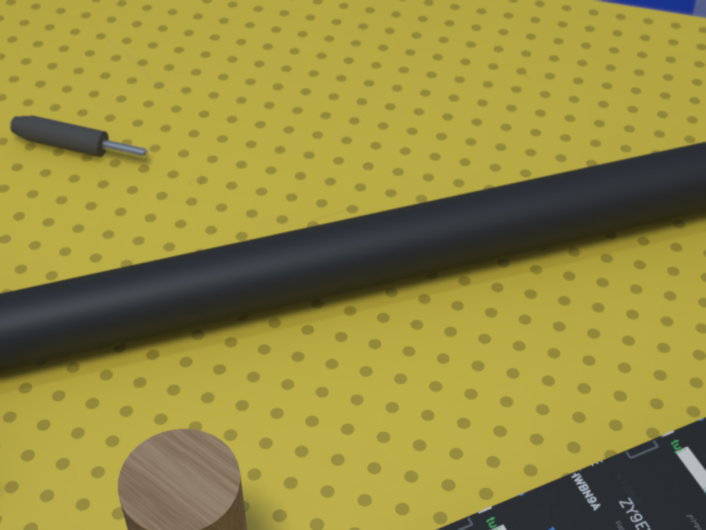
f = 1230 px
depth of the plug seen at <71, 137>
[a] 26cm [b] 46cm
[b] 46cm
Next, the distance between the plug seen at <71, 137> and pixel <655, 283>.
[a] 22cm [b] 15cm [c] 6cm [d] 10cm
[a] 22cm
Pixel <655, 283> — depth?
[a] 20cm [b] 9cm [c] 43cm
[c] 43cm
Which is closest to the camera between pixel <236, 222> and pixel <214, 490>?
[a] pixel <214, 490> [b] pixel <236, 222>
[a] pixel <214, 490>
